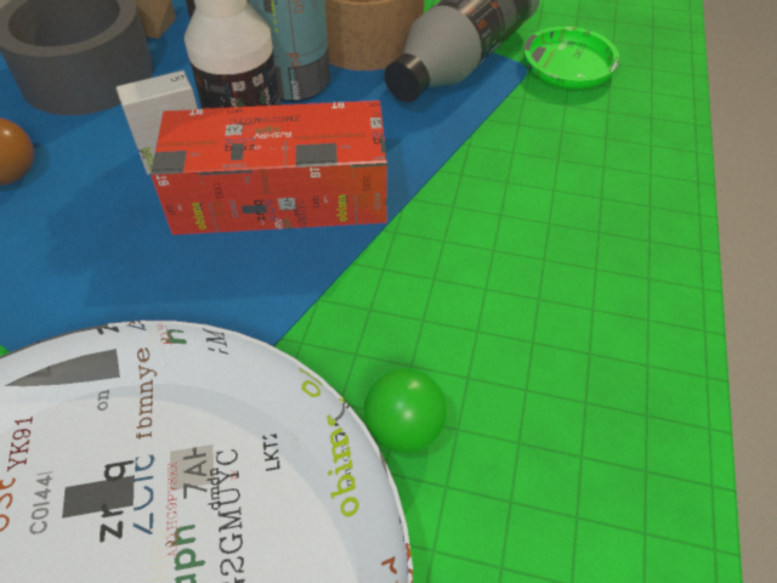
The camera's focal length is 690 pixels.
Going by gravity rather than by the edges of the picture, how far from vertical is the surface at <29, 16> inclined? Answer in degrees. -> 0 degrees
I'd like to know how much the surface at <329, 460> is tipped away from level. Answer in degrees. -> 25 degrees
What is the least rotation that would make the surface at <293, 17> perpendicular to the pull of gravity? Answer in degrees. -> 90 degrees
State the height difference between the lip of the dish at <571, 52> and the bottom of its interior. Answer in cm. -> 0.8 centimeters
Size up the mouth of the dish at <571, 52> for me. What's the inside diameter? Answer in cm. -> 6.3 centimeters
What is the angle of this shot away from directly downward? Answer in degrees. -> 38 degrees
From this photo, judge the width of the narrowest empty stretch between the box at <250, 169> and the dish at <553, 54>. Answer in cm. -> 14.8 centimeters
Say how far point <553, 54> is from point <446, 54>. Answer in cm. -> 11.1 centimeters
